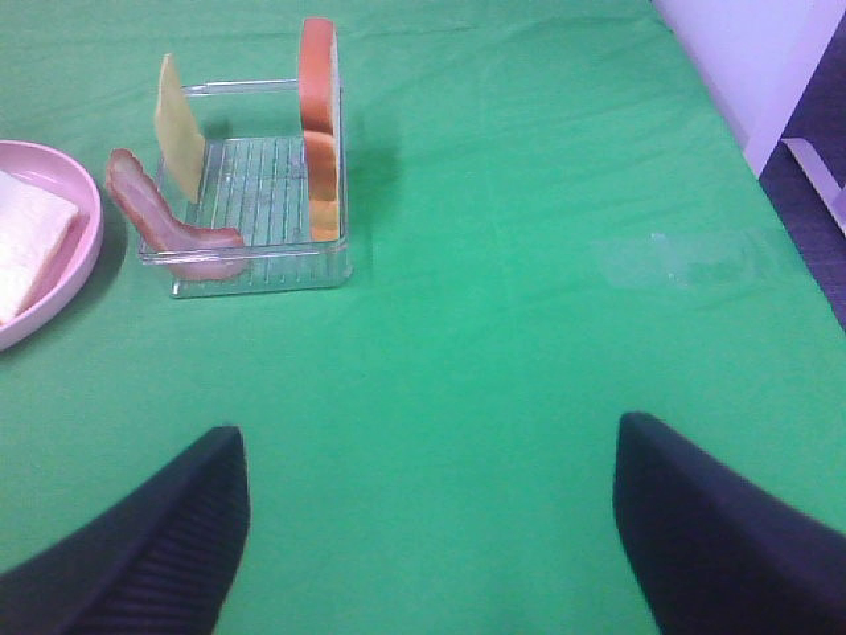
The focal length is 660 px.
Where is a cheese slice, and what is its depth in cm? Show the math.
Position in the image: (180, 139)
Endpoints: (160, 71), (198, 195)
Apparent size = √((198 - 160)² + (195 - 71)²) = 130 px
Real size ≈ 9.4 cm
Distance = focal length · real size / apparent size = 660 · 9.4 / 130 = 47.7 cm
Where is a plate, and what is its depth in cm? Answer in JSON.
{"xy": [36, 164], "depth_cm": 51.4}
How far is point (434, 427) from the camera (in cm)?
39.4
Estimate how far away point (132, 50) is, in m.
0.653
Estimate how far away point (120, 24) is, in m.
0.684
